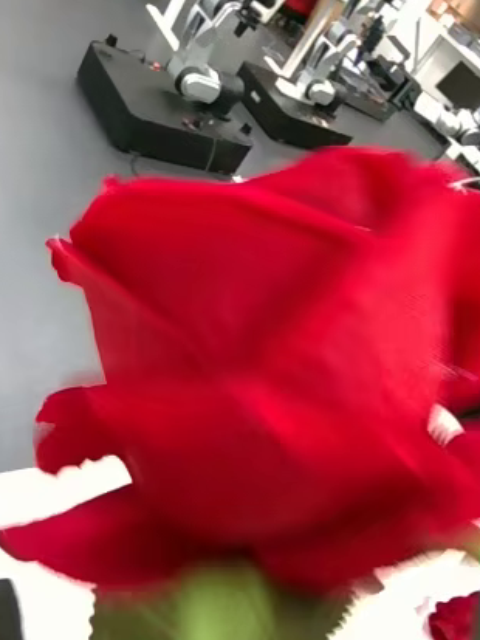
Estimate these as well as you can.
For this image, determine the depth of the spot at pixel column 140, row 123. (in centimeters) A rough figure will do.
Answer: About 258 cm.
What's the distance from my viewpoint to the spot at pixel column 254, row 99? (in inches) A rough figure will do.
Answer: About 153 in.
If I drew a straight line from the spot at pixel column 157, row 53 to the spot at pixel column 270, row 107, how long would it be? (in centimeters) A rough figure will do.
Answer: About 77 cm.
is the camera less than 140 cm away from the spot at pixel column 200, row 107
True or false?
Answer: False.
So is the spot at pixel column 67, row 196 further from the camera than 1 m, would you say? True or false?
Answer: True.
